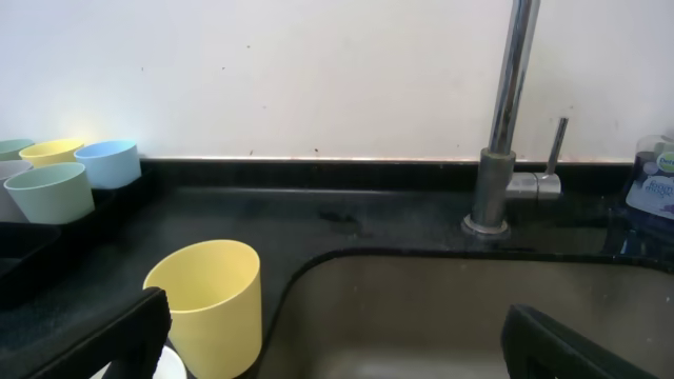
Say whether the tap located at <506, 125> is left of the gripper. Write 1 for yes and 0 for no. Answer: 0
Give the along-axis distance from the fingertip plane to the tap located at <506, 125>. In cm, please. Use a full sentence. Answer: Looking down the gripper's axis, the fingertips are behind the tap located at <506, 125> by 31.4 centimetres.
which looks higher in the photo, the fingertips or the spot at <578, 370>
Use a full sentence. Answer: In the photo, the fingertips appear higher than the spot at <578, 370>.
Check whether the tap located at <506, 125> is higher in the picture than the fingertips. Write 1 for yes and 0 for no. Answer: 1.
